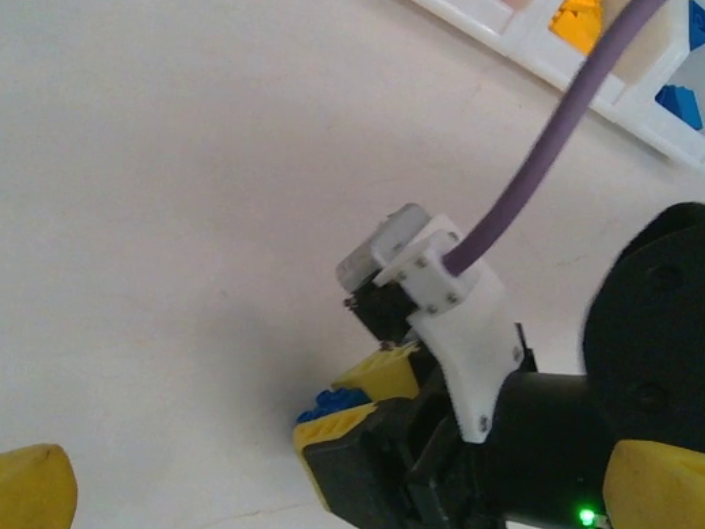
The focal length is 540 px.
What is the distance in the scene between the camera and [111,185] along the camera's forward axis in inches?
10.49

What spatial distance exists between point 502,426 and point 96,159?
0.227 m

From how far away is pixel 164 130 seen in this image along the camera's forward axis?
286mm

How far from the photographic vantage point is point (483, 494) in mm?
192

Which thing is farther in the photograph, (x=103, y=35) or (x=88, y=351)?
(x=103, y=35)

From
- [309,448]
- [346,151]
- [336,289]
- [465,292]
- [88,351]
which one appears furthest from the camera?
[346,151]

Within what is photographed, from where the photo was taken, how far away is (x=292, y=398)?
28.9 cm

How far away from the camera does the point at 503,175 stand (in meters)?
0.409

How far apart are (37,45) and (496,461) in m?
0.287

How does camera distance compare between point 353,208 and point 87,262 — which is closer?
point 87,262

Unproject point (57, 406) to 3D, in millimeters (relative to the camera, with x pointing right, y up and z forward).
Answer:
(-134, -64, 234)

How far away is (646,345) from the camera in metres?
0.118

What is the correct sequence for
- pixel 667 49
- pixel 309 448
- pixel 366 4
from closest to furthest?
pixel 309 448
pixel 366 4
pixel 667 49

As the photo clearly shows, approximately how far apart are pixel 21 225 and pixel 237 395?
0.437 feet

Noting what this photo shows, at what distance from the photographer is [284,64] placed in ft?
1.094

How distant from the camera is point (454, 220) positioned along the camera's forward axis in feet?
1.230

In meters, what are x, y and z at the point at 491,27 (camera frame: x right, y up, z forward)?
(0.099, 0.169, 0.385)

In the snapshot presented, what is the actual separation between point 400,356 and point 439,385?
45 millimetres

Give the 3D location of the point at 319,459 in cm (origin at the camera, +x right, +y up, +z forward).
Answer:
(-1.4, -8.0, 21.6)

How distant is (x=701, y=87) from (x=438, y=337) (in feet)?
1.647

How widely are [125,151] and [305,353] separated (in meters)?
0.145

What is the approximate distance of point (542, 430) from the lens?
0.180 m

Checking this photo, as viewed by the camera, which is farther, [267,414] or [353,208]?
[353,208]
